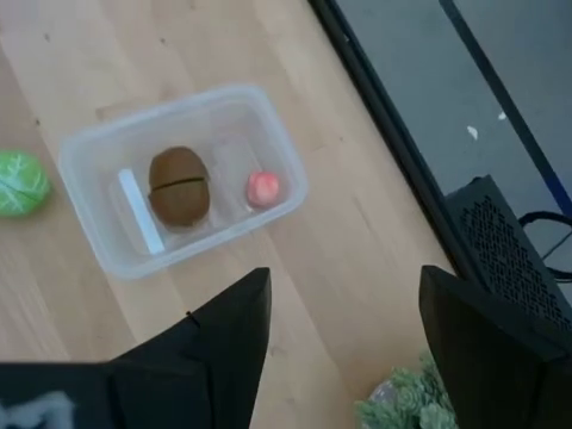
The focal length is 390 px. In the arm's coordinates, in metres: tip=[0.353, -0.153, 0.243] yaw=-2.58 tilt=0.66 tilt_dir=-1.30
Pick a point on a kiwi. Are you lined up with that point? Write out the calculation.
Kiwi: pixel (181, 186)
Spot straight below the gripper: (258, 309)
Gap right in the image ≈ -0.069 m
Gap up in the image ≈ 0.091 m
Image right, in the arm's axes = (cos(yaw), sin(yaw)) = (cos(-2.58), sin(-2.58)) = (-0.846, -0.533)
Image up, in the arm's axes = (-sin(yaw), cos(yaw)) = (0.533, -0.846)
Move = gap right × image right + gap up × image up = -0.069 × (-0.846, -0.533) + 0.091 × (0.533, -0.846) = (0.107, -0.040) m
New position = tip + move = (0.353, -0.153) + (0.107, -0.040) = (0.460, -0.193) m
Length of the move = √(0.107² + (-0.040)²) = 0.114 m
Lined up (within 0.02 m)? 0.114 ≥ 0.02, so no
